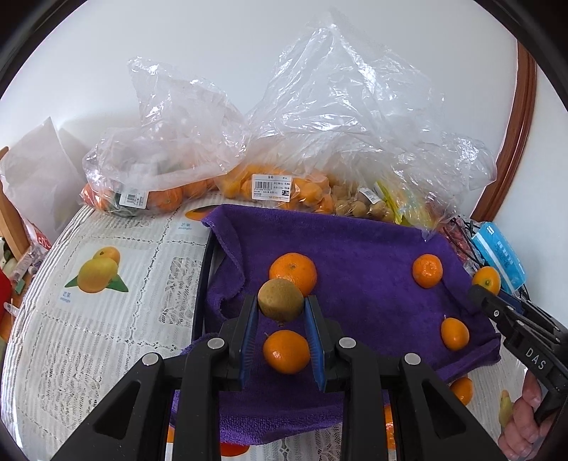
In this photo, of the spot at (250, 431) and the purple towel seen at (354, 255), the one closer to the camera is the spot at (250, 431).
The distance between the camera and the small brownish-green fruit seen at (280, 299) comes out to 4 inches.
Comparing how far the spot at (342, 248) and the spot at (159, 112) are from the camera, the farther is the spot at (342, 248).
